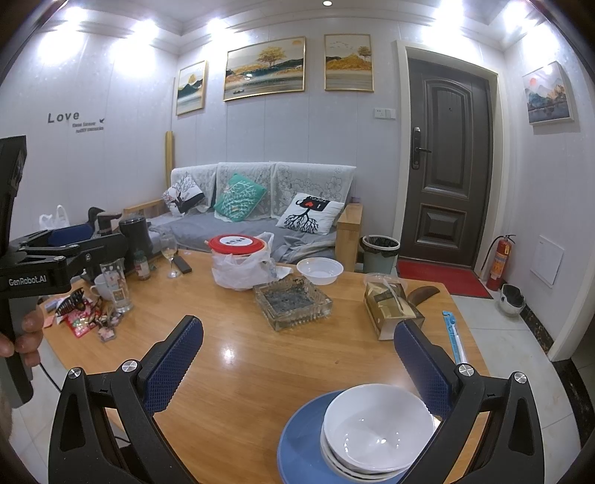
> depth of the wooden table at (x=261, y=357)
Report lengths in centimeters.
42.0 centimetres
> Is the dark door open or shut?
The dark door is shut.
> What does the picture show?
A living room seen from a gripper's camera, with a cluttered wooden table in front of a sofa, pictures on the walls and a dark door.
> More than 200 centimetres between the camera and the bagged red-lidded container at (x=238, y=261)?
nope
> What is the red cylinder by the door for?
Putting out fires.
